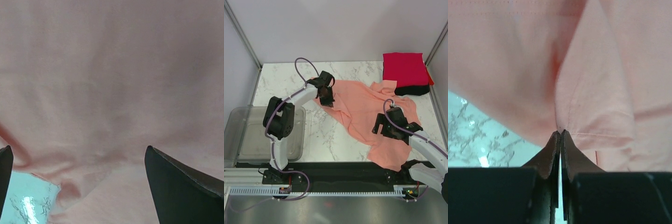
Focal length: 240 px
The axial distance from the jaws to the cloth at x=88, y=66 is three inches.
